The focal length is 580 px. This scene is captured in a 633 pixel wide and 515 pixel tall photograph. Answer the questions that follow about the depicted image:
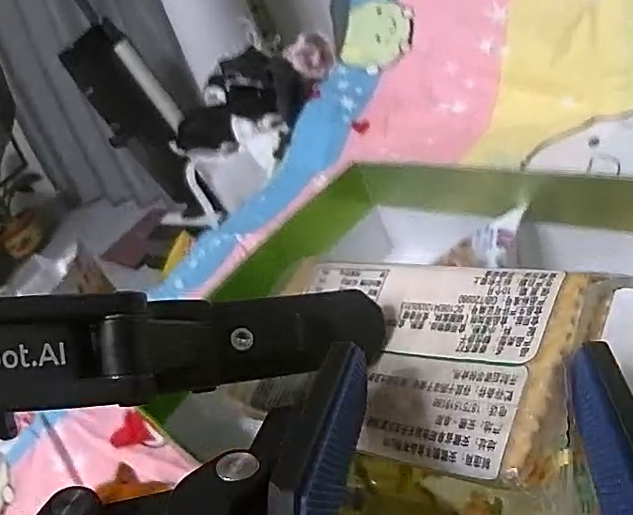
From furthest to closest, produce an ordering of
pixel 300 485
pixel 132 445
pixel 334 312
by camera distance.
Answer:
1. pixel 132 445
2. pixel 334 312
3. pixel 300 485

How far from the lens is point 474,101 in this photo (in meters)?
0.477

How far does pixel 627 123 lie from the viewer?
382 millimetres

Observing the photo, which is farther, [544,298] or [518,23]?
[518,23]

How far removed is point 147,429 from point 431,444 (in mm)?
260

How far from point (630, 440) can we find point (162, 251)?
1.440 meters

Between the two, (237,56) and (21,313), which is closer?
(21,313)

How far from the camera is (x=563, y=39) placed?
41.6 centimetres

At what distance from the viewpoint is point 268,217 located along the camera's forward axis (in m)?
0.481

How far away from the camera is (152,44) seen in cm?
144.3

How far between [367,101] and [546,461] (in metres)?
0.461

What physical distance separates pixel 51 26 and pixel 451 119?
5.507 feet

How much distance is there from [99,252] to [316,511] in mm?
1840

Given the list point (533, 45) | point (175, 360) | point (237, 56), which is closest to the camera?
point (175, 360)

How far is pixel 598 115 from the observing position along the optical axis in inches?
15.97

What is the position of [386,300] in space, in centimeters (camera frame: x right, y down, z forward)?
(1.8, 1.1, 15.1)

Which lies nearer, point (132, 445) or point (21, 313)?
point (21, 313)

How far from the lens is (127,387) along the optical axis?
93mm

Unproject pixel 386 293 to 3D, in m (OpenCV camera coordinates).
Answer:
(0.018, 0.010, 0.153)

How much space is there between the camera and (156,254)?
1.457 metres

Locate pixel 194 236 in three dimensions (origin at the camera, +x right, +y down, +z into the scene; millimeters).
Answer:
(-282, -44, 1316)

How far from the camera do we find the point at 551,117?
431 mm

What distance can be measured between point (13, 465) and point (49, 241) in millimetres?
2005
